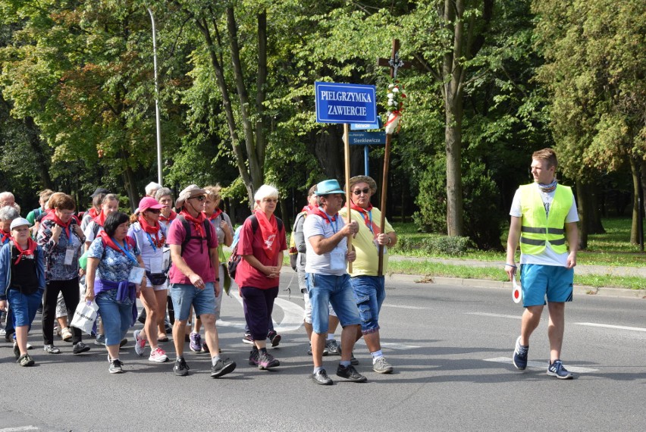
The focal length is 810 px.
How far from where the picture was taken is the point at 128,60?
36.3 metres

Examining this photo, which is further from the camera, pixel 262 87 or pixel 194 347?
pixel 262 87

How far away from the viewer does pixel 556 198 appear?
6.91 m

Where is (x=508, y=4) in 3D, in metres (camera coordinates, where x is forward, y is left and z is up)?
(26.56, -6.10, 6.95)

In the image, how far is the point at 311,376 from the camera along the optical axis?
727 centimetres

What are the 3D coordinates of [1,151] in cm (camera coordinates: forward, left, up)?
(4922, 1962, 391)

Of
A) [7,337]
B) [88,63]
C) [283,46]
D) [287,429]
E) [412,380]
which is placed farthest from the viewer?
[88,63]

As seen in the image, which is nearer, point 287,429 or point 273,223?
point 287,429

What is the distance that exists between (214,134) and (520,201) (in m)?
34.3

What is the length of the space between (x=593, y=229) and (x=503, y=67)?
1713 cm

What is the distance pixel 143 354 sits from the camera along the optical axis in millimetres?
8812

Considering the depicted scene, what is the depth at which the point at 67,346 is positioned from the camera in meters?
9.47

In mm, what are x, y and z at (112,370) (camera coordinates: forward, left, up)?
(7758, 2022, -1483)

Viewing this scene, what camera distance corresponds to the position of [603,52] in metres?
20.0

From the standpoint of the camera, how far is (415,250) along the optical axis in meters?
22.8

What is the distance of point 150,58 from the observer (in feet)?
92.9

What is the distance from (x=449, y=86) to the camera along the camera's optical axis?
2356cm

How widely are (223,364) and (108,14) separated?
31.0 meters

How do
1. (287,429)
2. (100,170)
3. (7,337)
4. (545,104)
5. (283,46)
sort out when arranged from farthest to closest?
(100,170) > (283,46) > (545,104) > (7,337) > (287,429)

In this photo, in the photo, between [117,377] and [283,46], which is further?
[283,46]

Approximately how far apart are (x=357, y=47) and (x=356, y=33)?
1.26 feet

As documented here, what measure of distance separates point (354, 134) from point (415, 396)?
12.4m

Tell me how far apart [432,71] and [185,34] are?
837cm
